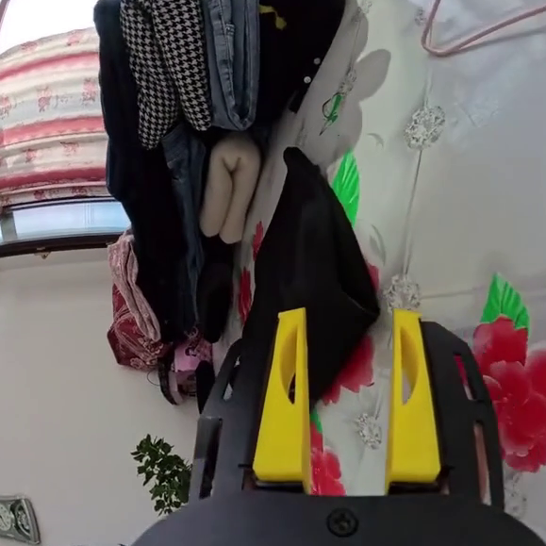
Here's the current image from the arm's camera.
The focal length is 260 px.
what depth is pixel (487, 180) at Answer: Roughly 0.114 metres.
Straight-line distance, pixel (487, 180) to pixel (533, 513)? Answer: Roughly 0.192 metres.
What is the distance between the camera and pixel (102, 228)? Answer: Roughly 1.840 metres.
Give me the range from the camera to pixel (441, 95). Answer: Roughly 0.142 metres.
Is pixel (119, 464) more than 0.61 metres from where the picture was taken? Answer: Yes.
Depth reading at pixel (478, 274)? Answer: Roughly 0.118 metres.
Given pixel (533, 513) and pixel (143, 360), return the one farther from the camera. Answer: Pixel (143, 360).
